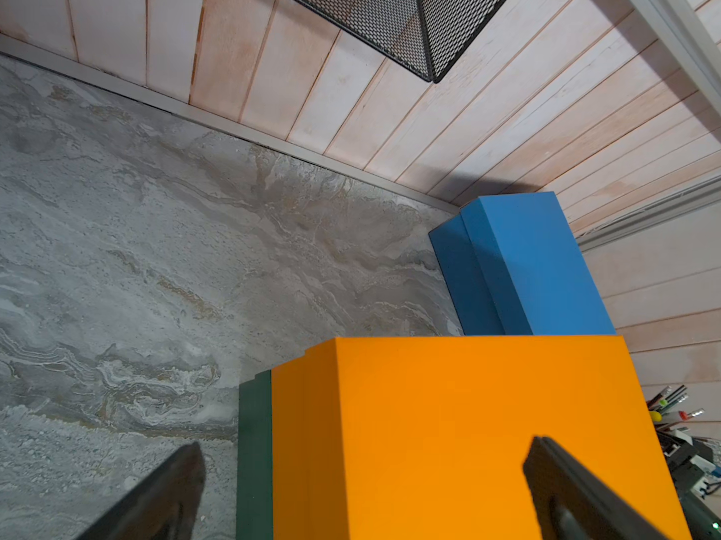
Straight-line range from the fingertips to the orange box seen at (406, 422): 9cm.
